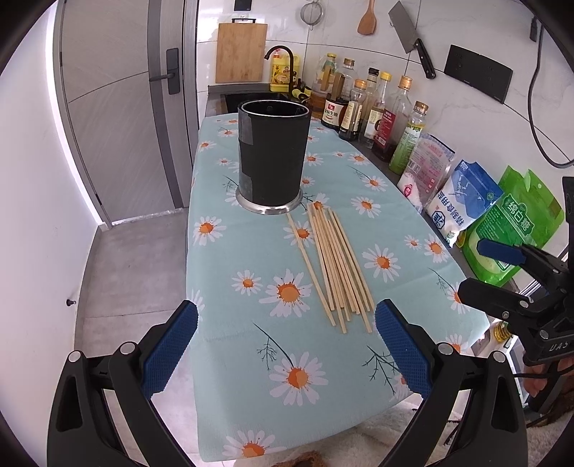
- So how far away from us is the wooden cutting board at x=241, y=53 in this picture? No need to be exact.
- about 831 mm
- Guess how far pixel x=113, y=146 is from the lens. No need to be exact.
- about 973 mm
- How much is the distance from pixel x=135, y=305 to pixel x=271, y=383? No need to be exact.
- about 1257 mm
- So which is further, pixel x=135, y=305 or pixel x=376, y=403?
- pixel x=135, y=305
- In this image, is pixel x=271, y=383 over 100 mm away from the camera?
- yep
